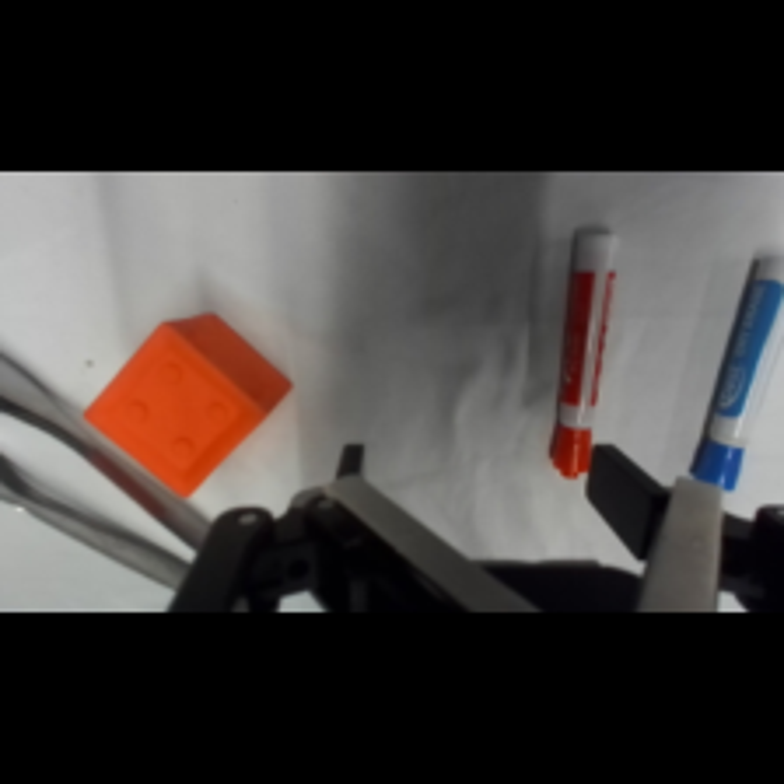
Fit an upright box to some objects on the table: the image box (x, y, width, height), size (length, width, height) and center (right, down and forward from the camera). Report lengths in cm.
- orange block: [84, 315, 206, 182], [6.2, 5.5, 5.1], [-9.2, 0.2, 20.6] cm

